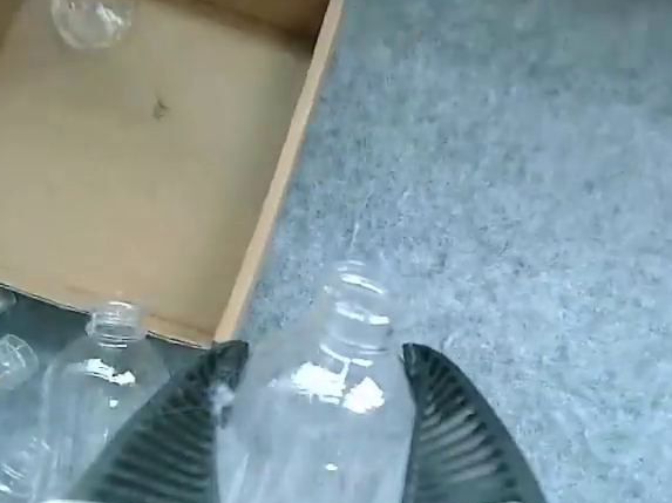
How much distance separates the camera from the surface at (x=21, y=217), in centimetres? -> 23.7 centimetres.
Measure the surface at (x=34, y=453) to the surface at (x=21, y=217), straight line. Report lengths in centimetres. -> 10.1 centimetres.
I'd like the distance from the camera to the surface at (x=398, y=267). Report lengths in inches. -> 9.7 inches.
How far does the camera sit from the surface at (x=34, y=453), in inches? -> 8.6 inches.
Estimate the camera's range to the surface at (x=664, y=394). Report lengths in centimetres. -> 24.4 centimetres.
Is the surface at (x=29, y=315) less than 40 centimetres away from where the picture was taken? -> Yes.
